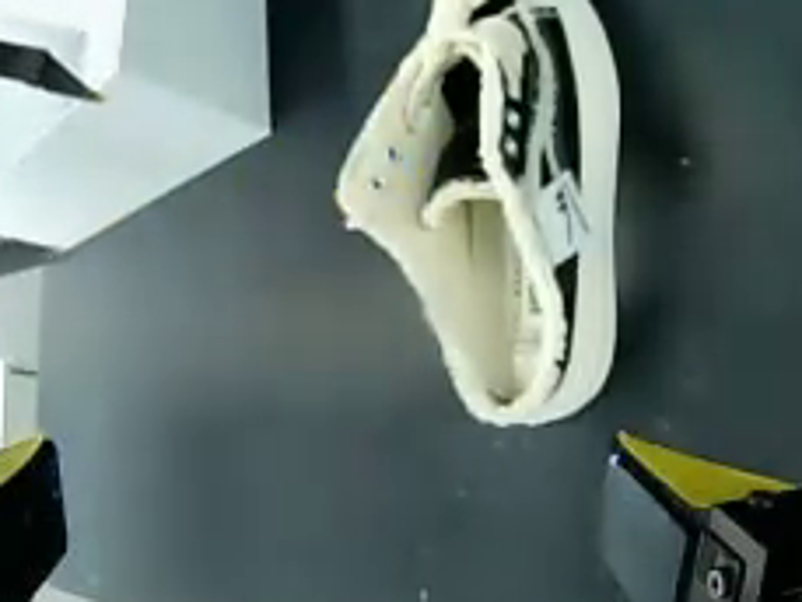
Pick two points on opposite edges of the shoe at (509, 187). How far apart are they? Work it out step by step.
Physical span ≈ 13.7 cm
Edges: (338, 184), (614, 189)
Span in the image = √((614 − 338)² + (189 − 184)²) = 276 px
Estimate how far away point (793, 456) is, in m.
0.267
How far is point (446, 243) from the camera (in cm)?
36.3
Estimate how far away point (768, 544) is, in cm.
6.5
